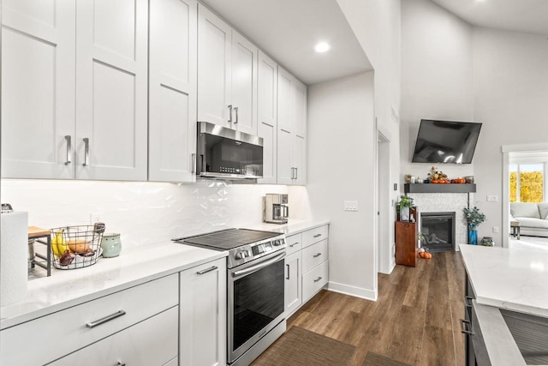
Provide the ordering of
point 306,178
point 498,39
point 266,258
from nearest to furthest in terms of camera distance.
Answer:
point 266,258, point 306,178, point 498,39

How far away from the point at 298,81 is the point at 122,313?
3.11 metres

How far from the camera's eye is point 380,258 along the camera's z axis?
14.0 feet

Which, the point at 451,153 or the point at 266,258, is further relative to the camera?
the point at 451,153

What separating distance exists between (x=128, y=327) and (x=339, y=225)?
2.64 m

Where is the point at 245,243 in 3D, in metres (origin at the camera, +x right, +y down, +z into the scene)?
(-0.22, 0.46, 2.06)

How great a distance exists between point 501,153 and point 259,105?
5.58 m

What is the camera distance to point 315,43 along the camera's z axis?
2631mm

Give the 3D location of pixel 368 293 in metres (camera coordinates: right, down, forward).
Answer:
(1.12, 1.31, 3.21)

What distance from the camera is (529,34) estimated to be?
541 centimetres

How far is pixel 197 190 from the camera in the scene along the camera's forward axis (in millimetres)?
2408

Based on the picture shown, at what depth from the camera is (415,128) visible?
228 inches

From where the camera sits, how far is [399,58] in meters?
5.43

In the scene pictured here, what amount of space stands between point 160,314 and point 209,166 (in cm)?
103

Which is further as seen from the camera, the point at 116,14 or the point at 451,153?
the point at 451,153

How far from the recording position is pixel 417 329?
8.44 ft

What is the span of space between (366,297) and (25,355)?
10.2 feet

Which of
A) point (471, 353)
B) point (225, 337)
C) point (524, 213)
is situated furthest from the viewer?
point (524, 213)

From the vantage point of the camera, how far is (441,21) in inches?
228

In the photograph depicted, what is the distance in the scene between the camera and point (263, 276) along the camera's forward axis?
7.09ft

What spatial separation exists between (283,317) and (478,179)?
5.51m

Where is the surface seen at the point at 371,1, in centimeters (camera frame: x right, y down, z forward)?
(112, -209, 311)

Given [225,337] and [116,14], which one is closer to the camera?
[116,14]
